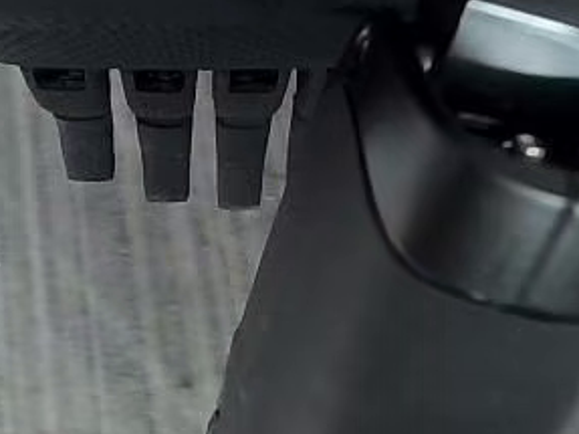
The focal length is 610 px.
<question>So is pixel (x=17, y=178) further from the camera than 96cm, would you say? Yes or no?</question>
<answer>no</answer>
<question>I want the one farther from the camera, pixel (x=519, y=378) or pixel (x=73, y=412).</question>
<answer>pixel (x=73, y=412)</answer>
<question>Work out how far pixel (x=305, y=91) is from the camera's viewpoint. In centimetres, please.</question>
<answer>10.4</answer>
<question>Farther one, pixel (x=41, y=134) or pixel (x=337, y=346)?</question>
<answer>pixel (x=41, y=134)</answer>
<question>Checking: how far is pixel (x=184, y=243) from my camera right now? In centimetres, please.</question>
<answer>59.3</answer>
